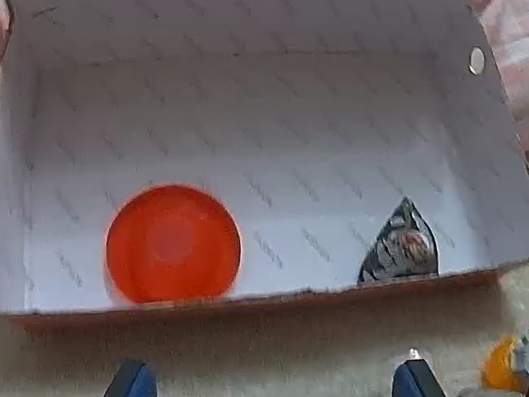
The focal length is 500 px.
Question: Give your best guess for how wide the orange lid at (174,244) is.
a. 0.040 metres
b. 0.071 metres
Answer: b

